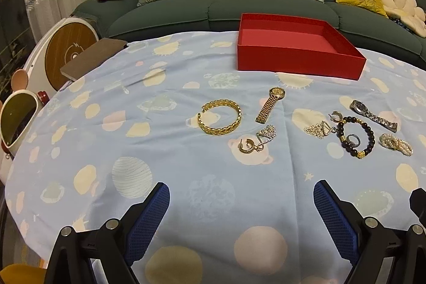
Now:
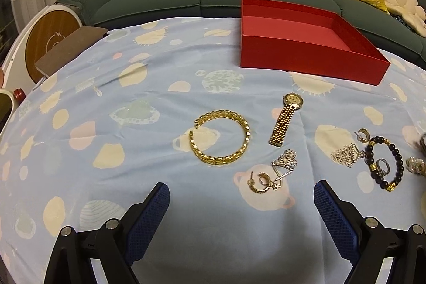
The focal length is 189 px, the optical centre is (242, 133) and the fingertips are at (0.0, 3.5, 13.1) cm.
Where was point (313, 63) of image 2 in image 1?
[299, 65]
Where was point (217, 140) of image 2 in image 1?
[218, 120]
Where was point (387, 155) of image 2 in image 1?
[359, 131]
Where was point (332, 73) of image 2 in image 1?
[316, 71]
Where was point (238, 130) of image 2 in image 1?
[233, 113]
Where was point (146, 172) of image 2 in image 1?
[165, 140]
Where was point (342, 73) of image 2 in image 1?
[324, 71]
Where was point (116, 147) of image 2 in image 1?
[144, 124]
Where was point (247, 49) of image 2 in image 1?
[242, 57]
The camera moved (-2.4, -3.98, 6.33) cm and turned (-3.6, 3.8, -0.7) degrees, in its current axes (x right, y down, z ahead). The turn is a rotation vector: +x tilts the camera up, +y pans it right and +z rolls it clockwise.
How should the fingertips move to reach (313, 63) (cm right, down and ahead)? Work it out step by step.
Same point in image 1: (299, 65)
Lens distortion: too large to triangulate
Depth by eye ≈ 23.7 cm
Right of the camera ≈ 9.9 cm
Down from the camera ≈ -9.6 cm
Offset = (right, down, depth) − fingertips = (9.9, -9.6, 23.7) − (0.0, 3.5, 13.1) = (9.9, -13.1, 10.6) cm
Between the fingers? no
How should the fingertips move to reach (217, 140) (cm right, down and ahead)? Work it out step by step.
Same point in image 1: (218, 120)
Lens distortion: small
With the camera's turn undone = (218, 120) rotated by (3.6, -3.8, 0.7) degrees = (205, 107)
Parallax in y = 107 − 140 = -33 px
Pixels from centre = 107 − 133 = -26 px
Depth = (focal length × move down − pixels from centre × move ahead) ÷ parallax = (189 × (-3.98) − (-26) × 6.33) ÷ (-33) = (-752.22 − (-164.58)) ÷ (-33) = -587.64 ÷ (-33) = 17.8 cm
Right of the camera = (x − centre x) × depth ÷ focal length = (217 − 242) × 17.8 ÷ 189 = -2.4 cm
Down from the camera = (y − centre y) × depth ÷ focal length = (140 − 133) × 17.8 ÷ 189 = 0.7 cm
Offset = (right, down, depth) − fingertips = (-2.4, 0.7, 17.8) − (0.0, 3.5, 13.1) = (-2.4, -2.8, 4.7) cm
Between the fingers? no
